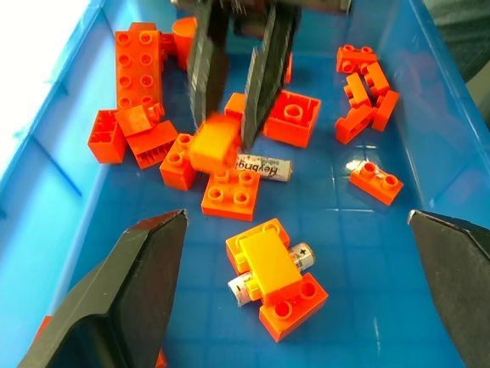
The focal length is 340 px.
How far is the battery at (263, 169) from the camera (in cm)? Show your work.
Real span ~ 1.3 cm
Edges: (262, 178), (265, 157)
Span in pixels = sqrt((265 - 262)**2 + (178 - 157)**2) = 21 px
Distance from the camera = focal length * real span / span in pixels = 340 * 1.3 / 21 = 21.0 cm
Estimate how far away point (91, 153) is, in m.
0.204
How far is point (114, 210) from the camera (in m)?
0.200
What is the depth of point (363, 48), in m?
0.285
